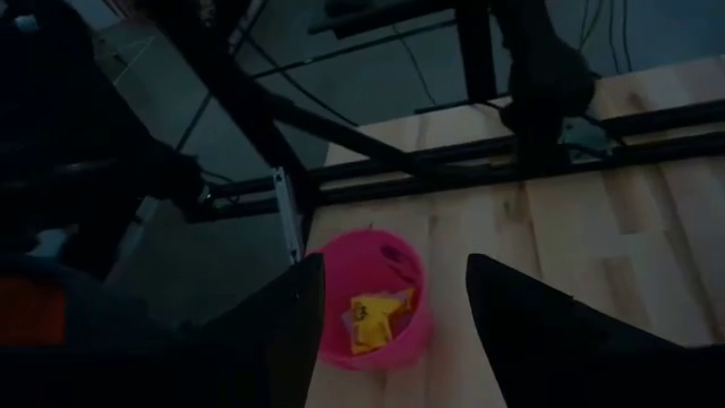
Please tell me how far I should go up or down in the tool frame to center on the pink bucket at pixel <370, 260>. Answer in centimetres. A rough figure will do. 17 centimetres down.
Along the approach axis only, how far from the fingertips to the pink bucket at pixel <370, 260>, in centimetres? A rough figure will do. 31 centimetres.
